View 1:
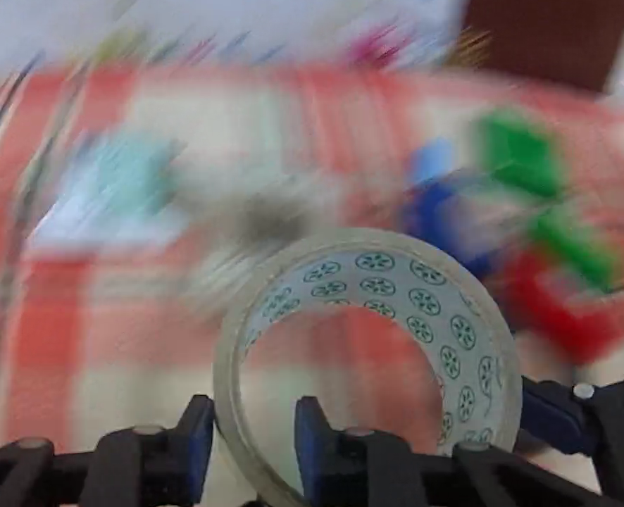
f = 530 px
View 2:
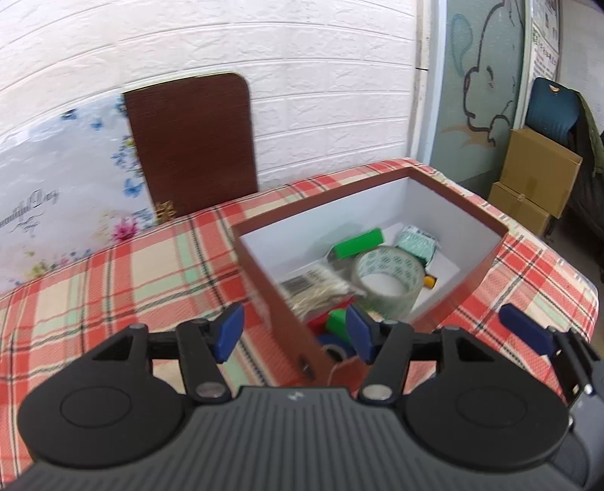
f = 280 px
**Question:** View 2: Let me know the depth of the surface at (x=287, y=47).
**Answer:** 0.419 meters

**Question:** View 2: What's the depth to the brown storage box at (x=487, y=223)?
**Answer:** 0.286 meters

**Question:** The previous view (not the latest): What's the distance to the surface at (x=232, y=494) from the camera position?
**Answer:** 0.175 meters

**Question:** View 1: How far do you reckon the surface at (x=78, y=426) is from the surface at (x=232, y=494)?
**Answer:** 0.065 meters

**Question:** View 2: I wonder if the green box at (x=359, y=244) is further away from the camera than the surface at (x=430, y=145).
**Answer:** no

